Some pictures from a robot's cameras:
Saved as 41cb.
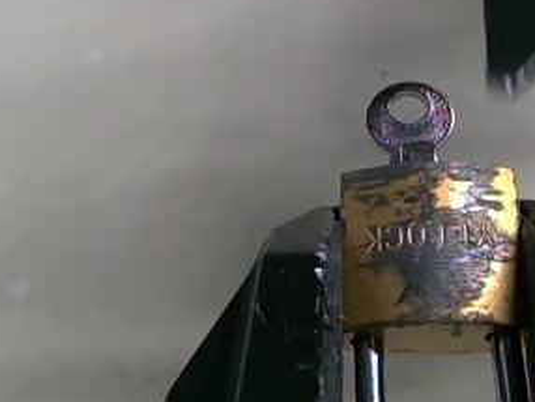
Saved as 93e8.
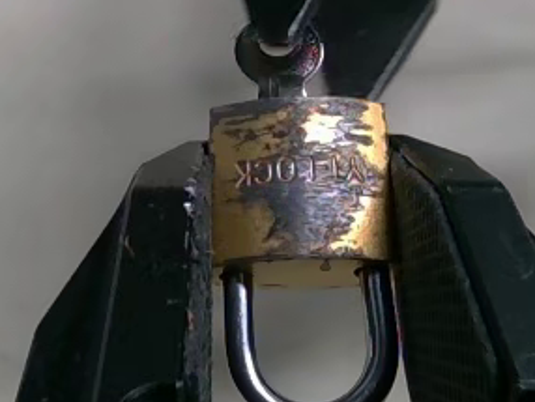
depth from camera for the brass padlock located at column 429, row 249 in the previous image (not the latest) ~8.7 cm
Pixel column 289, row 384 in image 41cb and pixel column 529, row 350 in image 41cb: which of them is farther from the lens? pixel column 529, row 350 in image 41cb
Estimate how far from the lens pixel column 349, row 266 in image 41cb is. ~9.1 cm
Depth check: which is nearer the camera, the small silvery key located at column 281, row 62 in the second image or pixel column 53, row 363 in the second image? pixel column 53, row 363 in the second image
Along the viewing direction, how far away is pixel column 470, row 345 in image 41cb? ~9.4 cm
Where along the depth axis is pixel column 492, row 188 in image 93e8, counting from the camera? ~7.9 cm
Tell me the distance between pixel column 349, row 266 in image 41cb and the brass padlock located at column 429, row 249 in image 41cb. ~1.0 cm
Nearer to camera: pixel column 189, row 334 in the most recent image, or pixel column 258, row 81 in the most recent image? pixel column 189, row 334 in the most recent image
